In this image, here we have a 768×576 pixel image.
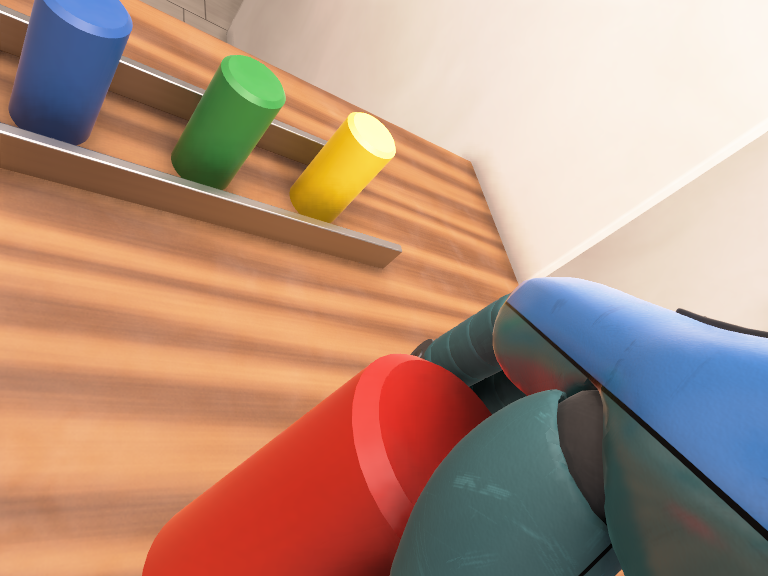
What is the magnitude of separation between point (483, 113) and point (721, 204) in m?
0.844

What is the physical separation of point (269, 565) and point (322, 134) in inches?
22.81

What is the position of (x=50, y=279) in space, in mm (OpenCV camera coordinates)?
(-220, -6, 352)

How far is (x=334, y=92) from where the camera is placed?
128.8cm

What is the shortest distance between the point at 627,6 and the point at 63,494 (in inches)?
31.80

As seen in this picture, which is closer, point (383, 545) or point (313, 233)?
point (383, 545)

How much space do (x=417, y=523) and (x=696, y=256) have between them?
152.2 cm

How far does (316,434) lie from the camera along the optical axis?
12.3cm

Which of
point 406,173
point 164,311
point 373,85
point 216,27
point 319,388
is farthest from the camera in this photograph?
point 216,27

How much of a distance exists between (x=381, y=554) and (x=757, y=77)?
667 millimetres

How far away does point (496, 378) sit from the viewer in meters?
0.162

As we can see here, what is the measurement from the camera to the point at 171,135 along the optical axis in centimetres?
48.8

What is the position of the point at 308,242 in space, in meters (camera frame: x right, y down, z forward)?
(-0.072, -0.044, 0.512)

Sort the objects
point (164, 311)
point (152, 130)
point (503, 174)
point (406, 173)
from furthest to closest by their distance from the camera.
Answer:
point (503, 174), point (406, 173), point (152, 130), point (164, 311)

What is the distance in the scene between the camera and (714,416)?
62 mm

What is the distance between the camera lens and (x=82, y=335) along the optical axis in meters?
0.346

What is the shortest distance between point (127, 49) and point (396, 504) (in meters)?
0.547

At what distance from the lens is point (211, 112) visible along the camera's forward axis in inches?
16.67

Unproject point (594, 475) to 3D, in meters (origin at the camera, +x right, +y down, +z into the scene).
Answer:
(0.030, 0.027, 0.076)

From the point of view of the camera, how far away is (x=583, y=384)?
8.8 cm

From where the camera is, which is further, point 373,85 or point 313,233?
point 373,85

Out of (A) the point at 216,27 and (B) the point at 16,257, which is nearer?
(B) the point at 16,257

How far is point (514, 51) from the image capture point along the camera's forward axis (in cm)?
84.9
